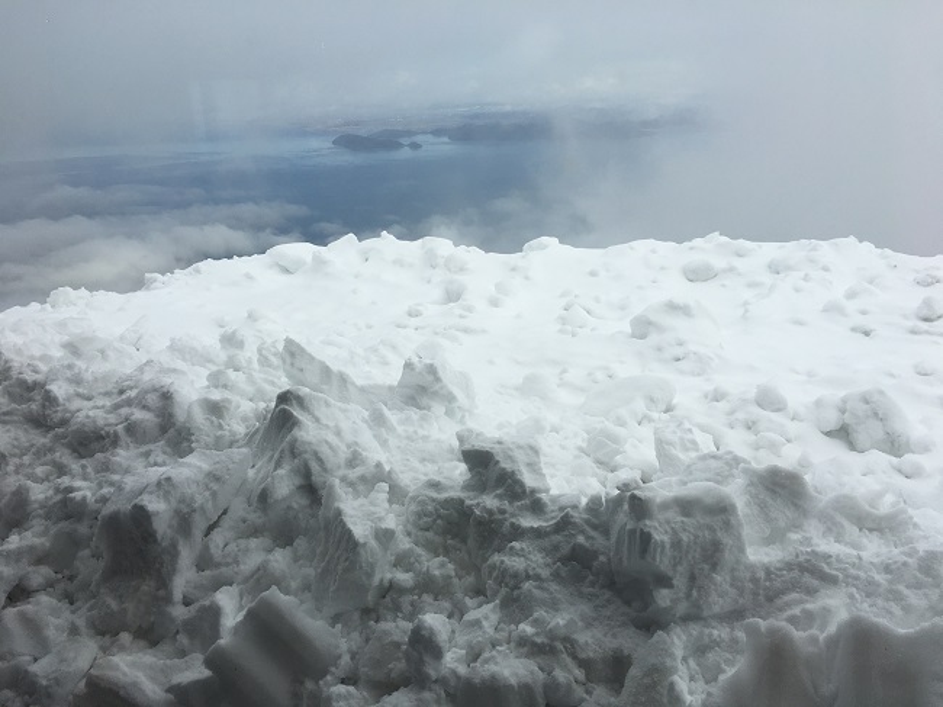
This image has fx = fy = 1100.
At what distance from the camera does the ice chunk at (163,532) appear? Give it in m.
2.4 m
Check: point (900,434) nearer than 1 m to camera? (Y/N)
N
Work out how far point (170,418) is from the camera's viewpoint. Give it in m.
2.9 m
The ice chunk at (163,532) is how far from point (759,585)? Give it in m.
1.3 m
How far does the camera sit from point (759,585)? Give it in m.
2.2 m
